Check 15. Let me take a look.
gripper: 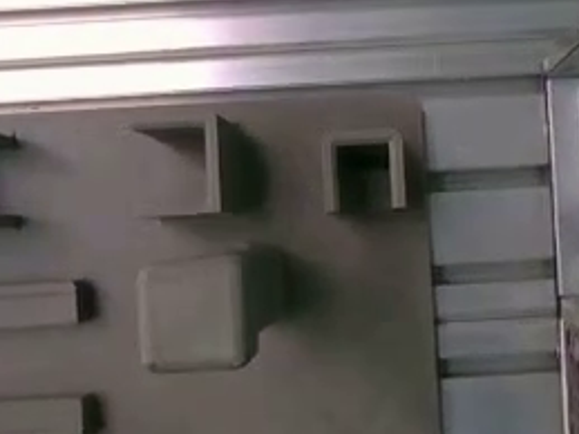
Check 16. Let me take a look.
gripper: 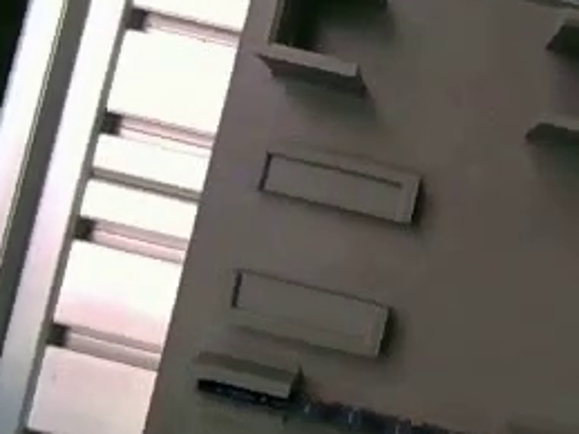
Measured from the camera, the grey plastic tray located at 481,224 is 31.0 cm away.
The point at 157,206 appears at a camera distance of 33.2 cm.
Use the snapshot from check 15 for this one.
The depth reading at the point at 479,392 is 37.0 cm.
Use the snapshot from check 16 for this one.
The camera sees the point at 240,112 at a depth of 32.2 cm.
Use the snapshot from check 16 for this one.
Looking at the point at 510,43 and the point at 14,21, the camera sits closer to the point at 510,43.
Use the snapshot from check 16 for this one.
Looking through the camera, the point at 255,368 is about 30.9 cm away.
